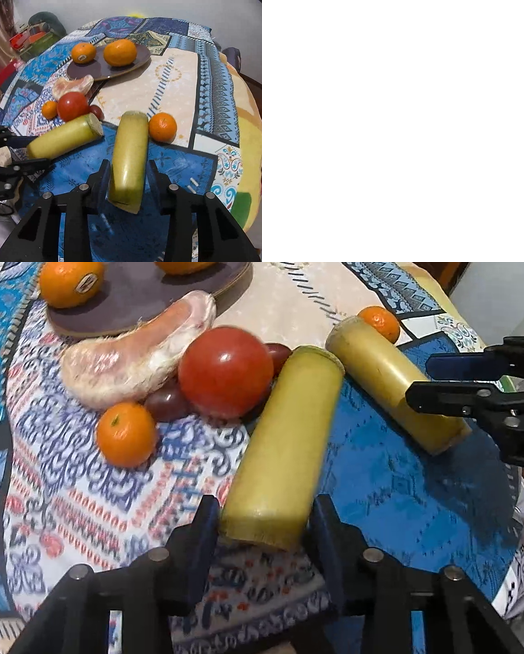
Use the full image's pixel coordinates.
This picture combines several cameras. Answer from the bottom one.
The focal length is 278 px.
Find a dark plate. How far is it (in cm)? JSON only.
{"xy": [132, 290], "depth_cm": 19.6}
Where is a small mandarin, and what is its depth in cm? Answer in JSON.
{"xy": [126, 434], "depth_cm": 12.2}
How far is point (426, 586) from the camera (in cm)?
6.1
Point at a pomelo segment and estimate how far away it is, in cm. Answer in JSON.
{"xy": [132, 366], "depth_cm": 13.8}
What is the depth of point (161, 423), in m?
0.150
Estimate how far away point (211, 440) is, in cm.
14.5
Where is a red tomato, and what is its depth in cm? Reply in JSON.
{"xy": [225, 371], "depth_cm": 12.3}
